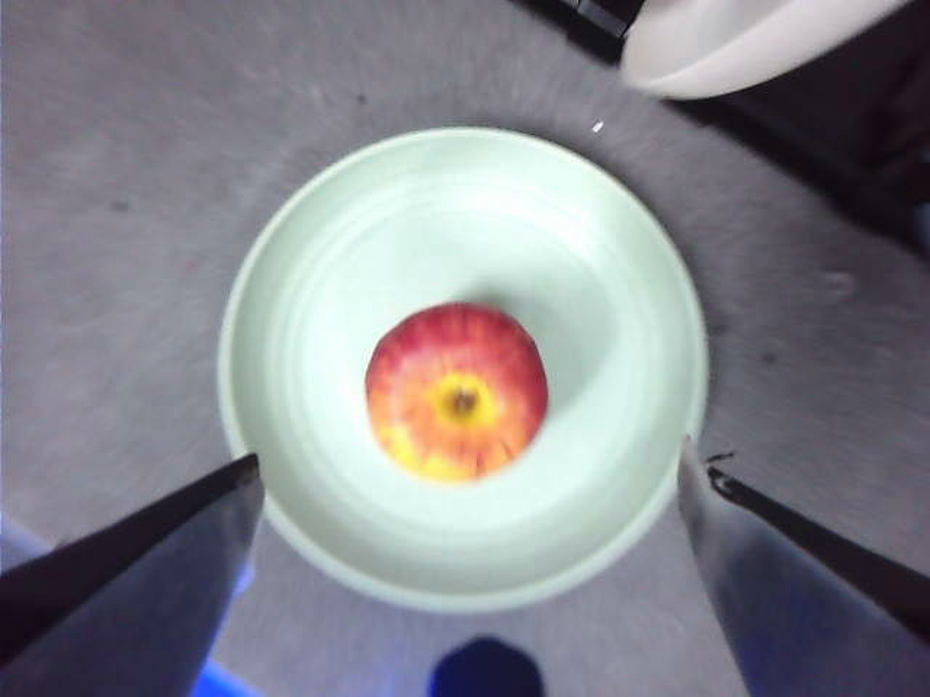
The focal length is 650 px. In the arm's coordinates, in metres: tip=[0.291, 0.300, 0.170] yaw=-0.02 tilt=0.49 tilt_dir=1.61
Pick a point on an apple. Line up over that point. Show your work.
Apple: at (458, 389)
Spot straight below the gripper: (481, 451)
Error right in the image ≈ -0.008 m
Error up in the image ≈ 0.021 m
Image right, in the arm's axes = (cos(yaw), sin(yaw)) = (cos(-0.02), sin(-0.02)) = (1.000, -0.020)
Image up, in the arm's axes = (-sin(yaw), cos(yaw)) = (0.020, 1.000)
Move = error right × image right + error up × image up = -0.008 × (1.000, -0.020) + 0.021 × (0.020, 1.000) = (-0.008, 0.021) m
New position = tip + move = (0.291, 0.300) + (-0.008, 0.021) = (0.283, 0.321) m
Distance to move = √((-0.008)² + 0.021²) = 0.022 m
Lined up already (within 0.02 m)? 0.022 ≥ 0.02, so no
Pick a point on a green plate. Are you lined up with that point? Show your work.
Green plate: at (336, 247)
Spot straight below the gripper: (481, 451)
Error right in the image ≈ -0.068 m
Error up in the image ≈ 0.087 m
Image right, in the arm's axes = (cos(yaw), sin(yaw)) = (cos(-0.02), sin(-0.02)) = (1.000, -0.020)
Image up, in the arm's axes = (-sin(yaw), cos(yaw)) = (0.020, 1.000)
Move = error right × image right + error up × image up = -0.068 × (1.000, -0.020) + 0.087 × (0.020, 1.000) = (-0.066, 0.088) m
New position = tip + move = (0.291, 0.300) + (-0.066, 0.088) = (0.225, 0.388) m
Distance to move = √((-0.066)² + 0.088²) = 0.110 m
Lined up (within 0.02 m)? 0.110 ≥ 0.02, so no
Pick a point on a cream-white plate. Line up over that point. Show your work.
Cream-white plate: at (741, 35)
Spot straight below the gripper: (481, 451)
Error right in the image ≈ 0.065 m
Error up in the image ≈ 0.110 m
Image right, in the arm's axes = (cos(yaw), sin(yaw)) = (cos(-0.02), sin(-0.02)) = (1.000, -0.020)
Image up, in the arm's axes = (-sin(yaw), cos(yaw)) = (0.020, 1.000)
Move = error right × image right + error up × image up = 0.065 × (1.000, -0.020) + 0.110 × (0.020, 1.000) = (0.067, 0.109) m
New position = tip + move = (0.291, 0.300) + (0.067, 0.109) = (0.358, 0.409) m
Distance to move = √(0.067² + 0.109²) = 0.128 m
Lined up already (within 0.02 m)? 0.128 ≥ 0.02, so no
